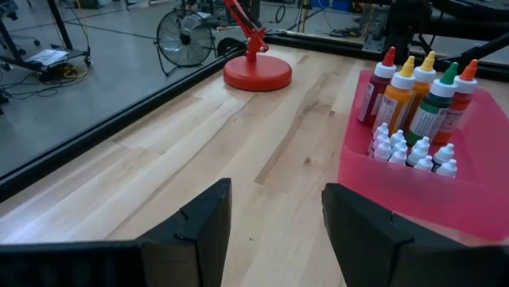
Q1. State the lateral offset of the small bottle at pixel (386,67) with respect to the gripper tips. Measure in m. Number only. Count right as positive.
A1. 0.184

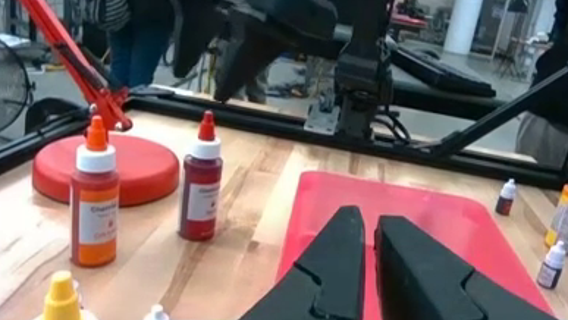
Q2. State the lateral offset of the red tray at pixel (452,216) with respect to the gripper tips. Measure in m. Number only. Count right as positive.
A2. 0.115

